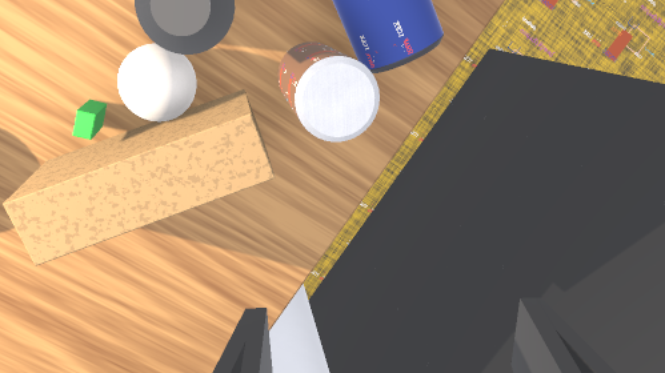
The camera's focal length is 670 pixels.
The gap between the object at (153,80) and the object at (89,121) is 1.8 cm.
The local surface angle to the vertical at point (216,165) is 90°.
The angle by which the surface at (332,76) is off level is 0°.
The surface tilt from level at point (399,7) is 5°.
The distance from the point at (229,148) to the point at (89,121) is 11.6 cm.
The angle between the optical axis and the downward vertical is 19°.
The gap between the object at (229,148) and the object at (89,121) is 1.0 cm.
